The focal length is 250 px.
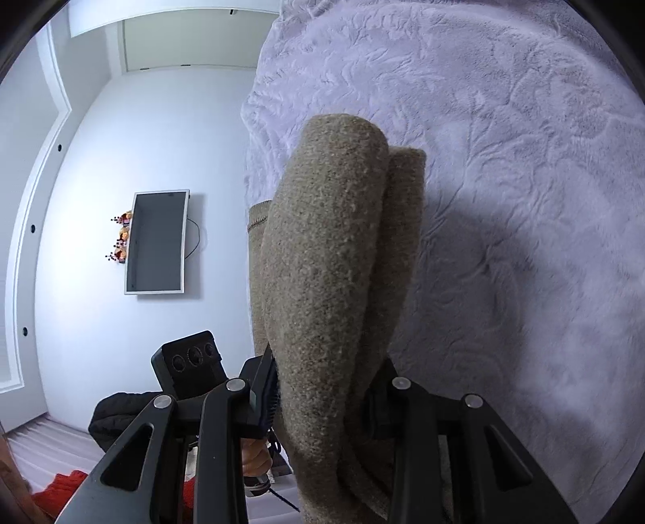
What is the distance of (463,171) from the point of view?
5.25 inches

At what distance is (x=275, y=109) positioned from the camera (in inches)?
20.07

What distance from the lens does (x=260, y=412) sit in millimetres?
69

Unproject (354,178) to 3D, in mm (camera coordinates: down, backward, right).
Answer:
(-28, -68, 11)

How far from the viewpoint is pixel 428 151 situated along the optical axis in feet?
0.524

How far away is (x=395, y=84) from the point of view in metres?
0.172

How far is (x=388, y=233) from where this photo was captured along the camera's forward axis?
7.8 centimetres

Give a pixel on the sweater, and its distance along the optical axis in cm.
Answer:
(334, 262), 6.9 cm

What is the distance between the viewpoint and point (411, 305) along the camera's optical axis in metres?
0.181

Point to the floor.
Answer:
[50, 447]

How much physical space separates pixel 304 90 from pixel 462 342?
1.568 ft

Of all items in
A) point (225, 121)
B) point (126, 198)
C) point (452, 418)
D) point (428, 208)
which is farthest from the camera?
point (225, 121)

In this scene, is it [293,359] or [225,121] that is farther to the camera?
[225,121]

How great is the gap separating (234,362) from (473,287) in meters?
1.540

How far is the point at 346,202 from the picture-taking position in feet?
0.226

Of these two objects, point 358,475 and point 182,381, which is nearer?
point 358,475

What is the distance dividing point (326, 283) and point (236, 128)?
2307 millimetres

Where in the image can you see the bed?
(524, 161)

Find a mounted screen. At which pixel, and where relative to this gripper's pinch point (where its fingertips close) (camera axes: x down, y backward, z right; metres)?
(157, 242), offset (-0.240, -1.227, -1.030)

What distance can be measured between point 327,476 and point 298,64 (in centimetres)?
60.4

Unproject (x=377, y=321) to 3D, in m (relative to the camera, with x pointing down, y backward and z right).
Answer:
(0.016, -0.080, 0.020)
